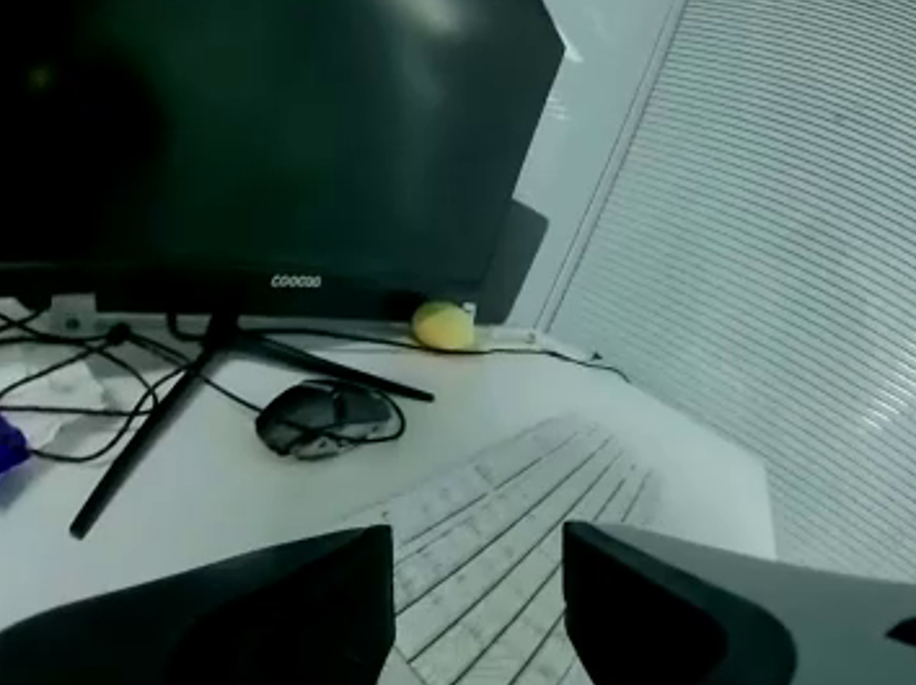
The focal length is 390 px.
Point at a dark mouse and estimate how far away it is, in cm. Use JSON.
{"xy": [332, 414], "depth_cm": 27.3}
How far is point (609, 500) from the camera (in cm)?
36.9
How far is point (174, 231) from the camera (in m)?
0.179
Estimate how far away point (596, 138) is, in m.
0.824
